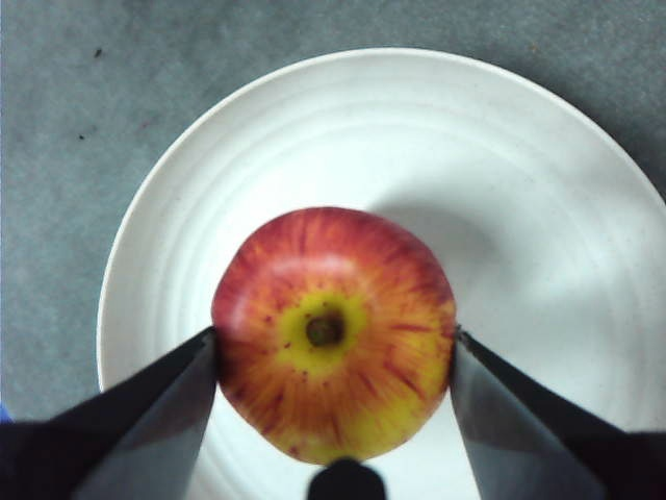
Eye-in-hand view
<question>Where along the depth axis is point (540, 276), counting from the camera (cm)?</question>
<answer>15.9 cm.</answer>
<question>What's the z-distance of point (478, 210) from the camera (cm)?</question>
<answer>16.6 cm.</answer>
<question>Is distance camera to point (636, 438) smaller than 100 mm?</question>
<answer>Yes.</answer>
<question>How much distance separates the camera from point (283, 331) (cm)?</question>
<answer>11.3 cm.</answer>
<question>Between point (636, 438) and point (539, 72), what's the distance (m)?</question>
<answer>0.133 m.</answer>
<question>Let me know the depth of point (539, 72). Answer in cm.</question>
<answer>16.1 cm.</answer>
